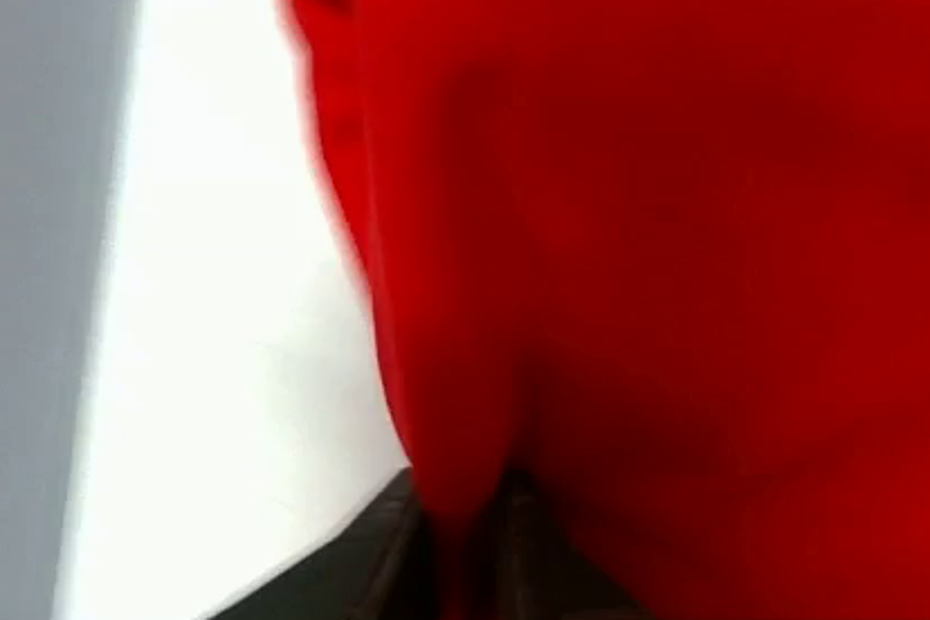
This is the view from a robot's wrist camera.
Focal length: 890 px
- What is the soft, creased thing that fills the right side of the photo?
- A piece of red fabric
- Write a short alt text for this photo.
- A blurry close-up of red cloth hanging down between dark gripper fingers, with a bright white area to the left.
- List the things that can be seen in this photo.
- Red fabric, the dark tips of a gripper, a bright white surface and a grey area along the left edge.
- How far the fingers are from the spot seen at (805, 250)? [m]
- 0.066m.
